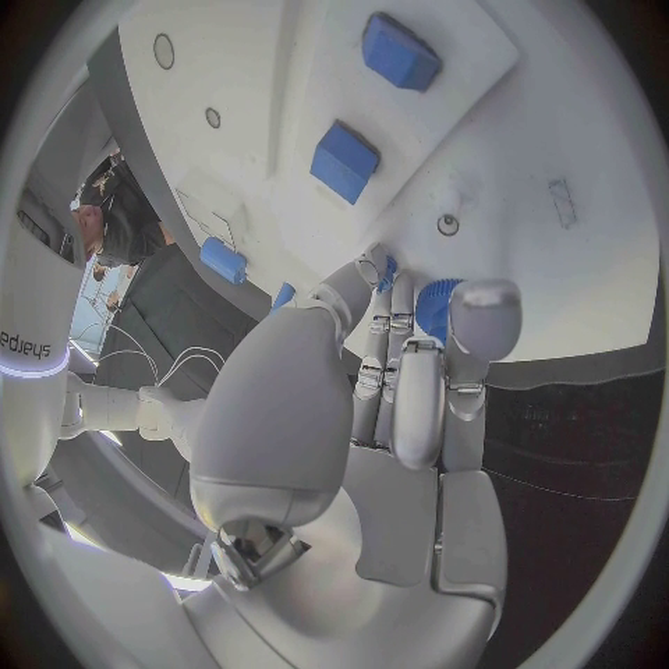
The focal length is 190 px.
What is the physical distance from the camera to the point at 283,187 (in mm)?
104

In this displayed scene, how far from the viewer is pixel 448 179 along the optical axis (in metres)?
0.060

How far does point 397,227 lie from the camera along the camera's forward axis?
0.093 metres

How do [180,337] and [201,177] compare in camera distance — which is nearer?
[201,177]

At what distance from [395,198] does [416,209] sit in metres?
0.011

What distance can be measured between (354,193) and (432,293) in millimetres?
74

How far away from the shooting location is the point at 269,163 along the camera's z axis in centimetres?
8.8

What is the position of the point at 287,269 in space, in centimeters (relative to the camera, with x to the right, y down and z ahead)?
(-5.5, -5.9, 19.8)

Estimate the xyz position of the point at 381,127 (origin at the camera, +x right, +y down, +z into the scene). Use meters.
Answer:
(0.016, -0.061, 0.052)

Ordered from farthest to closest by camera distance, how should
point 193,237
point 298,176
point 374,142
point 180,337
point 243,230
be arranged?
point 180,337 > point 193,237 > point 243,230 > point 298,176 > point 374,142

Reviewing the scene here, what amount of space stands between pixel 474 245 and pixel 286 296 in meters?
0.173

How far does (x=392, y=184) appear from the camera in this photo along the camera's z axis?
0.070 meters

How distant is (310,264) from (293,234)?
29 mm

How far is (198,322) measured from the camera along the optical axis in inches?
41.71

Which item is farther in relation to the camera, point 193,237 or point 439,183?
point 193,237

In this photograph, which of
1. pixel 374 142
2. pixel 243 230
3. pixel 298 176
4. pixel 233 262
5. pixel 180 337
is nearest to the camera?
pixel 374 142

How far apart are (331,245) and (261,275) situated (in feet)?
0.532

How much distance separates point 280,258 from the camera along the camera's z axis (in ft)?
0.615

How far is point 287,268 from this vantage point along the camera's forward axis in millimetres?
195

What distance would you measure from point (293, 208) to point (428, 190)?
8.7cm

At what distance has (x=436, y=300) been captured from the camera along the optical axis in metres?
0.108

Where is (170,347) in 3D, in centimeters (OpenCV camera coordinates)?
(-106.9, 5.8, 93.0)

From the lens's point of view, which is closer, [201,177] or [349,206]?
[349,206]
